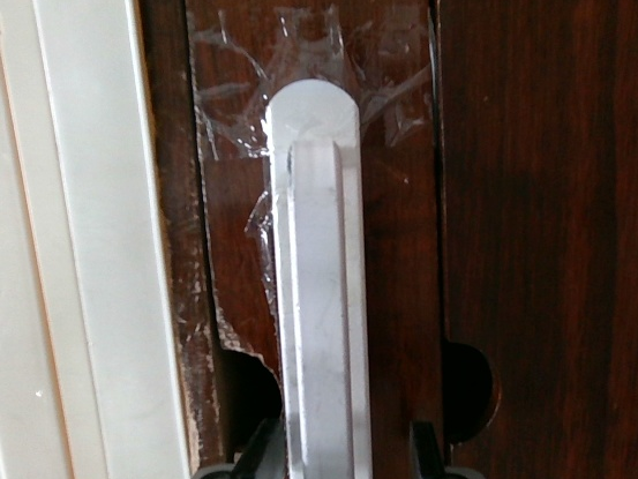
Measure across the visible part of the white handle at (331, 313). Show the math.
Physical size ≈ 3.0 cm
Edges: (279, 316), (366, 312)
Apparent size = √((366 - 279)² + (316 - 312)²) = 87 px
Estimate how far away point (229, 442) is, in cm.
16.4
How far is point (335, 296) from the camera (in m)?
0.13
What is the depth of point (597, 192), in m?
0.16
